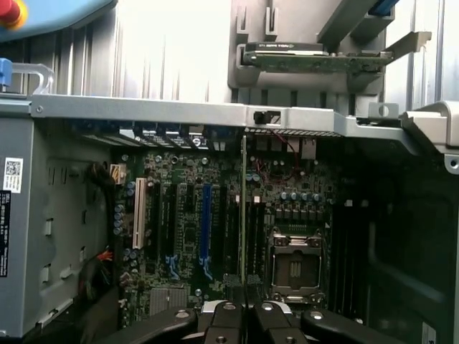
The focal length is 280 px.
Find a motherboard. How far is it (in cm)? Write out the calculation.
Pixel: (188, 247)
Edge pixels: (118, 239), (330, 219)
Size in pixels = sqrt((330 - 118)^2 + (239 - 219)^2) = 213 px
True size ≈ 26.9 cm
Distance from the camera = focal length * true size / size in pixels = 280 * 26.9 / 213 = 35.4 cm
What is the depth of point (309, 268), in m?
0.36
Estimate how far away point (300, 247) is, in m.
0.35
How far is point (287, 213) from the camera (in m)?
0.35
